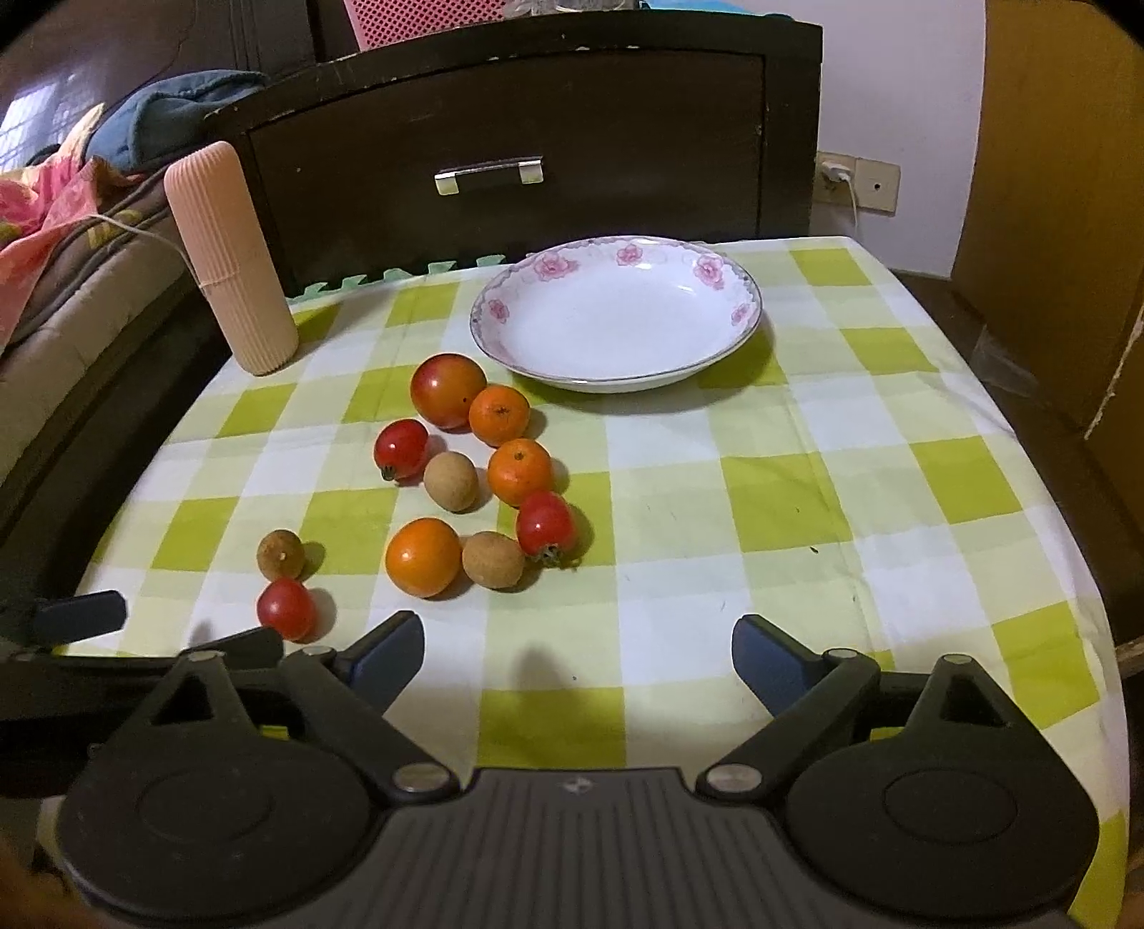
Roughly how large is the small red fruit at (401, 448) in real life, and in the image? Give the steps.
Physical size ≈ 3.2 cm
Edges: (401, 419), (401, 479)
Apparent size = 479 - 419 = 60 px
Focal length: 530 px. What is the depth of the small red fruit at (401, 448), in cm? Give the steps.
Depth = focal length × physical size / apparent size = 530 × 3.2 / 60 = 28.3 cm
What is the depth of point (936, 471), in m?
0.241
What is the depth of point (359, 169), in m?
0.379
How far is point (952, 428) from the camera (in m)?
0.258
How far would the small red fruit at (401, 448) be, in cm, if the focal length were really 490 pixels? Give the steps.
Depth = focal length × physical size / apparent size = 490 × 3.2 / 60 = 26.1 cm
